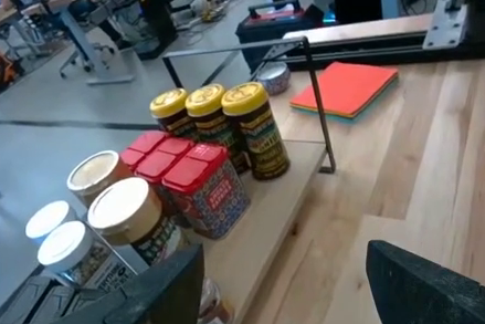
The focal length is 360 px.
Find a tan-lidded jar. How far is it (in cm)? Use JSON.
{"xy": [99, 170], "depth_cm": 35.1}
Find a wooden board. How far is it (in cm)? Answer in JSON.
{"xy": [240, 254], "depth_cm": 36.5}
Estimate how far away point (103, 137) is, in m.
2.797
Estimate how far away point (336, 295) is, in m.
0.348
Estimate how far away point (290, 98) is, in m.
0.634
